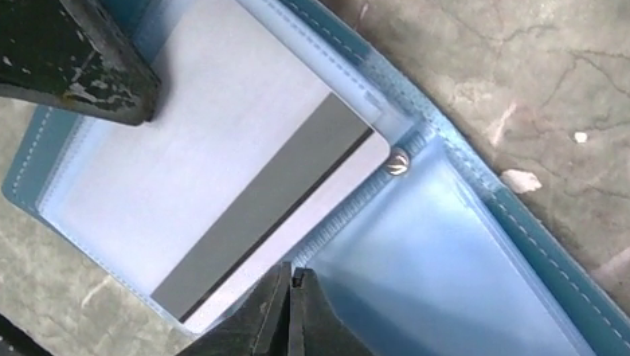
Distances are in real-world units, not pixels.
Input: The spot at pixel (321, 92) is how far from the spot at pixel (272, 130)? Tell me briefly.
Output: About 1.6 cm, straight-line.
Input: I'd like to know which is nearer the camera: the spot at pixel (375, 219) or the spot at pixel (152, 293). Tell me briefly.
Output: The spot at pixel (375, 219) is closer.
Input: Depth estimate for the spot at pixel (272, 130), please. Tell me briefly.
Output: I'd estimate 14.0 cm.
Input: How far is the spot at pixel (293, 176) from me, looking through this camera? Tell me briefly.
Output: That's 14.1 cm.
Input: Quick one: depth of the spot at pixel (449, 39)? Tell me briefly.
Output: That's 13.1 cm.
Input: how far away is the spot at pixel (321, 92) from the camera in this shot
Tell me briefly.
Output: 13.3 cm, roughly.
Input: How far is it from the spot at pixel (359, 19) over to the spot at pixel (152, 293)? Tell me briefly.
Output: My estimate is 9.7 cm.
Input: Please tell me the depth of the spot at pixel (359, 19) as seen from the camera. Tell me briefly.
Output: 14.0 cm, roughly.
